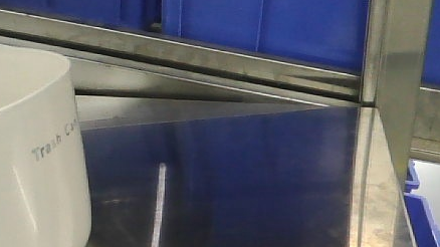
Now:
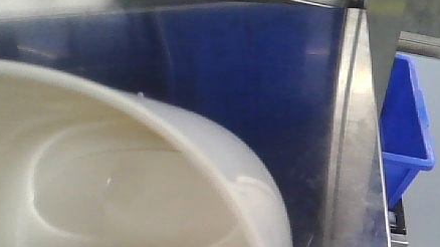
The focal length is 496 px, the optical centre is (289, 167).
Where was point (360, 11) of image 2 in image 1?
[372, 109]
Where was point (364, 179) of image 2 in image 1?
[390, 230]
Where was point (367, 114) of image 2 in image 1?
[387, 180]
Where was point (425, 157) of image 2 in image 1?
out of view
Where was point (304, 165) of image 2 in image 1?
[326, 218]
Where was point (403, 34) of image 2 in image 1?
[415, 142]
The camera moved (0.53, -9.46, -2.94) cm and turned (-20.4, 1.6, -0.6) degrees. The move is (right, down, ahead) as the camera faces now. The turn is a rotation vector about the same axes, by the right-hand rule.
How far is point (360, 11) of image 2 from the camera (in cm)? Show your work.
Same point in image 1: (372, 109)
Lens distortion: small
Without the rotation = (372, 109) rotated by (20.4, -1.6, 0.6) degrees = (368, -85)
Shift in y = -85 - 11 = -96 px
Pixels from centre = -85 - 167 = -252 px
Depth = (focal length × move down - pixels from centre × move ahead) / shift = (496 × (-9.46) - (-252) × (-2.94)) / (-96) = (-4692.16 - 740.88) / (-96) = -5433.04 / (-96) = 56.6 cm
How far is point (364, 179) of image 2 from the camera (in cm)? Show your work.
Same point in image 1: (390, 230)
Lens distortion: small
Without the rotation = (390, 230) rotated by (20.4, -1.6, 0.6) degrees = (377, 52)
Shift in y = 52 - 179 = -127 px
Pixels from centre = 52 - 167 = -115 px
Depth = (focal length × move down - pixels from centre × move ahead) / shift = (496 × (-9.46) - (-115) × (-2.94)) / (-127) = (-4692.16 - 338.1) / (-127) = -5030.26 / (-127) = 39.6 cm
